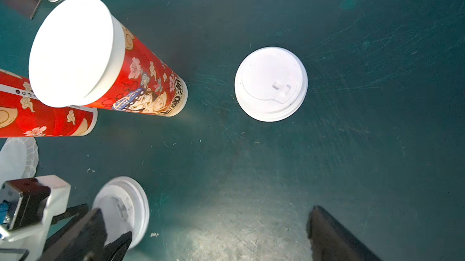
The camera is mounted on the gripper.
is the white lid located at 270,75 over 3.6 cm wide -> yes
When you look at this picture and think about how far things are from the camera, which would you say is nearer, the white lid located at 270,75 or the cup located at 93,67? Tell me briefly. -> Should be the cup.
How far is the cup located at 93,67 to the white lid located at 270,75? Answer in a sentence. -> The distance is about 20.1 cm.
